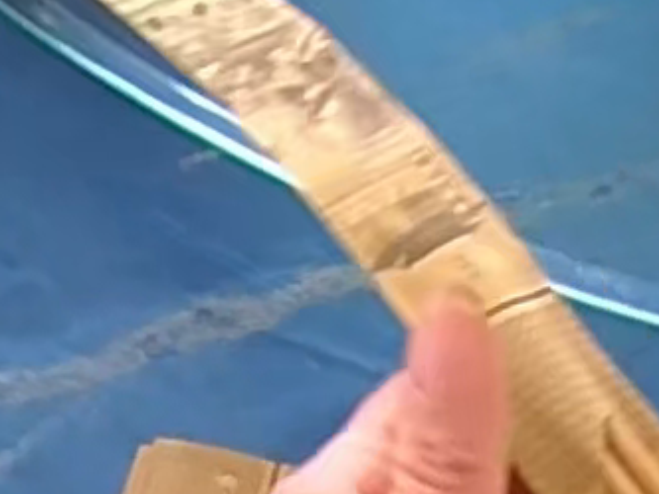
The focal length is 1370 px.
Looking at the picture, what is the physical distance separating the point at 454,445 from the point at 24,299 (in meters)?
0.171

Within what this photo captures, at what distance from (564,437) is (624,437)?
0.011 meters

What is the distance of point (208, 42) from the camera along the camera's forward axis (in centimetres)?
29.7

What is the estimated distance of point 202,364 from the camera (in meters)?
0.352

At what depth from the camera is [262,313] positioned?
36.2cm

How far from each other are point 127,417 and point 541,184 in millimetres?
126

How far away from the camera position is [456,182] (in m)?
0.268

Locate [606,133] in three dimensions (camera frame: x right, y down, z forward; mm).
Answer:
(77, -31, 380)

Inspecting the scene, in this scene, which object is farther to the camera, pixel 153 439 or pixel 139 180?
pixel 139 180

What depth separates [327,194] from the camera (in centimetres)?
26.4

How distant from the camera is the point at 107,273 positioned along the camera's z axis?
1.198ft

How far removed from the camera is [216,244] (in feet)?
1.217

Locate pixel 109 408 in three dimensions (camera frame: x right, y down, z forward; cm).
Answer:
(-5.5, 4.0, 34.3)

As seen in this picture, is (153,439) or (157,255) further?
(157,255)

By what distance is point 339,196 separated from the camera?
26.4cm

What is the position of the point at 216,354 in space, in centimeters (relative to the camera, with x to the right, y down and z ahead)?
(-2.9, 2.8, 35.5)

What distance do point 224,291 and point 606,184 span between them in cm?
10.8

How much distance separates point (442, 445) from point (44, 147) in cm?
19.4

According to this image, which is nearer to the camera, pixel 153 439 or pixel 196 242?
pixel 153 439

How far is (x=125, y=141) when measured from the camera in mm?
382

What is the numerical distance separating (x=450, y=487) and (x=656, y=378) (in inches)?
5.76
